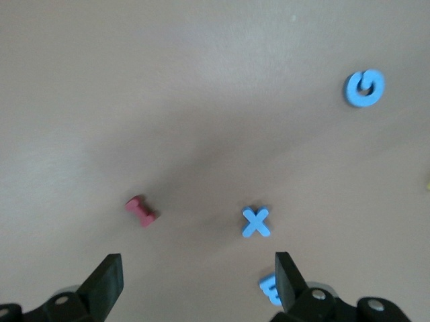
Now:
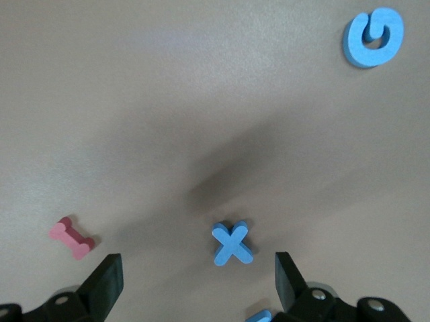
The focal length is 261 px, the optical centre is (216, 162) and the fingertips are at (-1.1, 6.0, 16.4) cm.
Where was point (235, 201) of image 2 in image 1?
[260, 191]
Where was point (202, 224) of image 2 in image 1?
[235, 206]
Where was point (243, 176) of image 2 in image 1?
[268, 174]
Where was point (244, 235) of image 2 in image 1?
[265, 216]
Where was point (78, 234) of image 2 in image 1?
[146, 208]
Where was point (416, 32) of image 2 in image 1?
[392, 87]
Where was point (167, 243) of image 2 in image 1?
[209, 218]
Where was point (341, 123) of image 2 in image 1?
[339, 141]
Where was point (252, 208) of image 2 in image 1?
[273, 197]
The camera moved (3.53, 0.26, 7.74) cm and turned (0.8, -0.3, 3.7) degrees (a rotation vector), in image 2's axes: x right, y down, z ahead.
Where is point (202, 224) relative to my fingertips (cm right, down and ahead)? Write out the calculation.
Match in image 1: (235, 206)
Lens distortion: small
Corrected for the turn = (235, 206) rotated by (-0.8, 0.3, -3.7) degrees = (239, 208)
Disparity in x = 239 - 202 = 37 px
Pixels from centre = 239 - 216 = 23 px
Depth = (focal length · move right - pixels from centre · move ahead) / disparity = (261 · 3.53 - 23 · 7.74) / 37 = (921.33 - 178.02) / 37 = 743.31 / 37 = 20.1 cm
Right of the camera = (x - centre x) · depth / focal length = (202 - 216) · 20.1 / 261 = -1.1 cm
Down from the camera = (y - centre y) · depth / focal length = (224 - 162) · 20.1 / 261 = 4.8 cm
Offset = (right, down, depth) - fingertips = (-1.1, 4.8, 20.1) - (-1.1, 6.0, 16.4) = (0.0, -1.2, 3.7) cm
Would closing now pinch that exact spot? no
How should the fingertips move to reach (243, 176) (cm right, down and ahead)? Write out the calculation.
Match in image 1: (268, 174)
Lens distortion: small
Corrected for the turn = (268, 174) rotated by (-0.8, 0.3, -3.7) degrees = (270, 174)
Disparity in x = 270 - 243 = 27 px
Pixels from centre = 270 - 216 = 54 px
Depth = (focal length · move right - pixels from centre · move ahead) / disparity = (261 · 3.53 - 54 · 7.74) / 27 = (921.33 - 417.96) / 27 = 503.37 / 27 = 18.6 cm
Right of the camera = (x - centre x) · depth / focal length = (243 - 216) · 18.6 / 261 = 1.9 cm
Down from the camera = (y - centre y) · depth / focal length = (176 - 162) · 18.6 / 261 = 1.0 cm
Offset = (right, down, depth) - fingertips = (1.9, 1.0, 18.6) - (-1.1, 6.0, 16.4) = (3.0, -5.0, 2.2) cm
Would closing now pinch that exact spot? no
